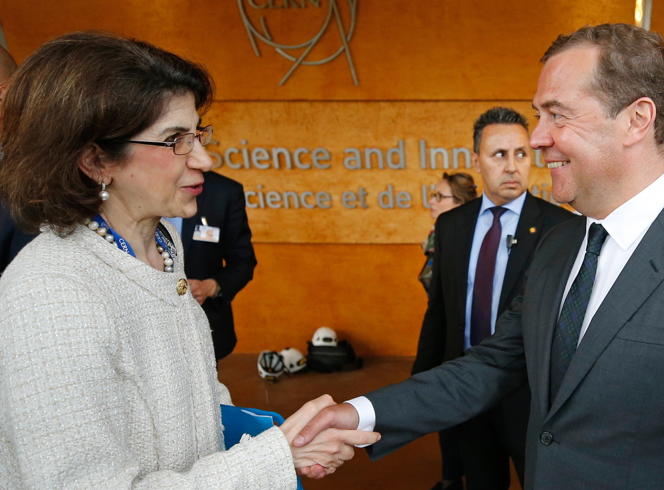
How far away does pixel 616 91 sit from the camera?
1380mm

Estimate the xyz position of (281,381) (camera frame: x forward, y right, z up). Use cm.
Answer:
(550, -46, -128)

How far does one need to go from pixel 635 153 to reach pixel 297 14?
180 inches

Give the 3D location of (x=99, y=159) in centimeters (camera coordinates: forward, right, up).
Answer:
(126, -48, 18)

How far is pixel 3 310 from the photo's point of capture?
1.07 m

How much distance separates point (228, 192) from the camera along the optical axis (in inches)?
150

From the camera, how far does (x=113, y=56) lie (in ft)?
3.99

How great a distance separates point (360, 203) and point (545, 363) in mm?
4420

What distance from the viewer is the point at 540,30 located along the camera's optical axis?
5.21 meters

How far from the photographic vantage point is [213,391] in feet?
4.59

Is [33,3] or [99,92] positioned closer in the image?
[99,92]

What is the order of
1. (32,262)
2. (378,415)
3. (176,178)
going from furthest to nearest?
(378,415) → (176,178) → (32,262)

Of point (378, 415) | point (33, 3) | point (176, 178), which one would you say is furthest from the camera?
point (33, 3)

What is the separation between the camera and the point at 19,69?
122cm

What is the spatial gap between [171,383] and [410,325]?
492cm

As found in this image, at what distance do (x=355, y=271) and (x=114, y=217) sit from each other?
15.4ft

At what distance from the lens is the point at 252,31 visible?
548 centimetres

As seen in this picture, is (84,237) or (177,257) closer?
(84,237)

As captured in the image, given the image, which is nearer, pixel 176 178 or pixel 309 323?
pixel 176 178

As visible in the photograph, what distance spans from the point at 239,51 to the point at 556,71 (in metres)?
4.54

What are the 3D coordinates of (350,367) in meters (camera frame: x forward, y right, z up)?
(5.79, 0.18, -1.21)

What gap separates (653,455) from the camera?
127cm

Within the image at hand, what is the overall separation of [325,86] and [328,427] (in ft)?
14.6
